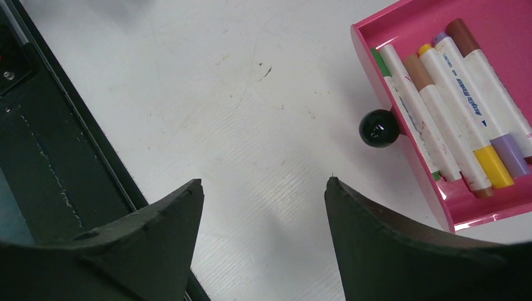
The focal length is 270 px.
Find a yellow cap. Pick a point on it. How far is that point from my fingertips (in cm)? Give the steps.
Where the fingertips would meet: at (264, 185), depth ≈ 14.9 cm
Yellow cap: at (488, 158), depth ≈ 19.2 cm
Ahead = object depth - fingertip depth = 19.2 - 14.9 = 4.3 cm
Right of the fingertips ≈ 16.0 cm
Down from the fingertips ≈ -1.4 cm
Straight-line distance = sqrt(ahead^2 + right^2 + down^2) = sqrt(4.3^2 + 16.0^2 + (-1.4)^2) = 16.6 cm
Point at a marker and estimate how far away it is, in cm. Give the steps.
Pixel: (473, 174)
Edge pixels: (407, 56), (486, 197)
Size in pixels = sqrt((486 - 407)^2 + (197 - 56)^2) = 162 px
Actual size ≈ 12.2 cm
Depth = focal length * actual size / size in pixels = 270 * 12.2 / 162 = 20.3 cm
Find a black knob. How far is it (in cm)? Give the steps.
Pixel: (379, 125)
Edge pixels: (370, 112), (387, 145)
Size in pixels = sqrt((387 - 370)^2 + (145 - 112)^2) = 37 px
Actual size ≈ 2.8 cm
Depth = focal length * actual size / size in pixels = 270 * 2.8 / 37 = 20.4 cm
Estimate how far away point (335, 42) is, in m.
0.362
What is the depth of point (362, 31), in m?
0.222
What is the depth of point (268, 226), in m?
0.323
